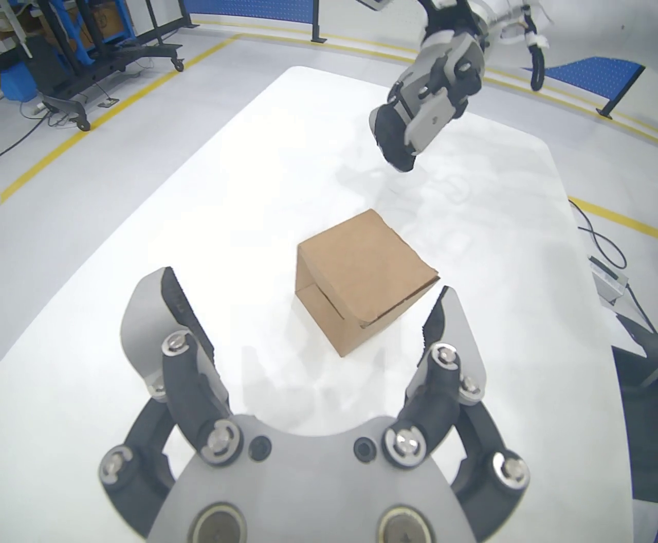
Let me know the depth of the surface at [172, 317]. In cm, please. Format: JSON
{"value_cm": 8}

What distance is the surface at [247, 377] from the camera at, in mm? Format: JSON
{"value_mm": 211}

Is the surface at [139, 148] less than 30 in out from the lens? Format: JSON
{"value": false}

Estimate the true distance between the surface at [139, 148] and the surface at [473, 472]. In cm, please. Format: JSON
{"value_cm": 181}

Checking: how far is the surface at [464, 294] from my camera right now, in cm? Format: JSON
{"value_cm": 28}

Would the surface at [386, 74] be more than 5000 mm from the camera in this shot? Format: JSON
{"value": false}

